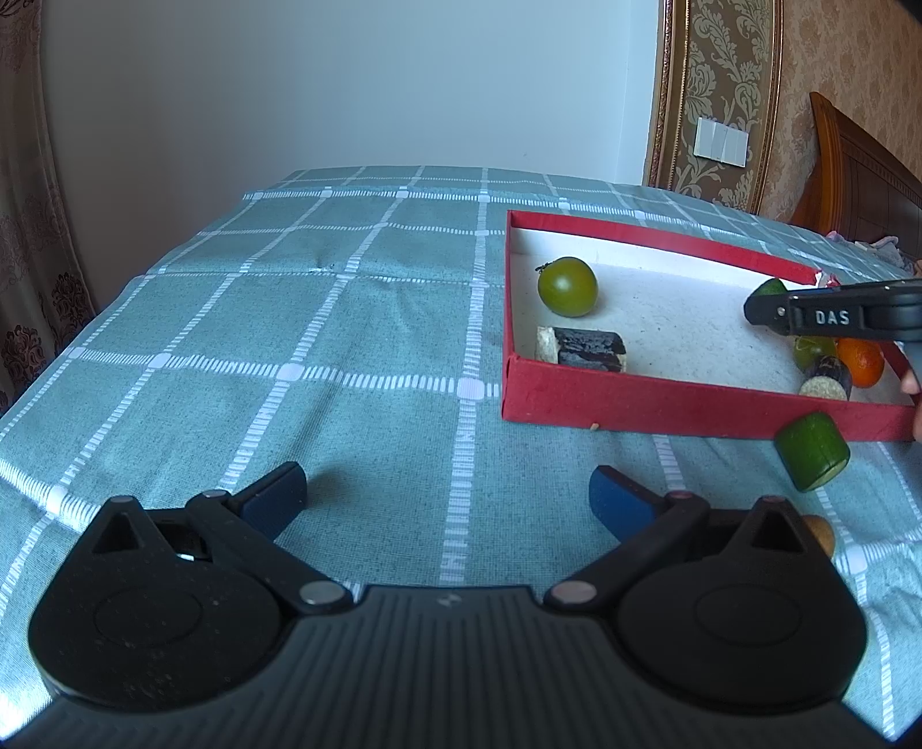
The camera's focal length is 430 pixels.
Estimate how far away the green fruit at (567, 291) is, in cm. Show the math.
Actual span: about 3.4 cm
Endpoints: (565, 257), (569, 316)
Span in the image = sqrt((569 - 565)^2 + (316 - 257)^2) = 59 px
Depth = focal length * actual span / span in the image = 430 * 3.4 / 59 = 24.8 cm
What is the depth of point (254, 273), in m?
0.294
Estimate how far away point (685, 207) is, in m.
0.510
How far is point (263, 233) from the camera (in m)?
0.372
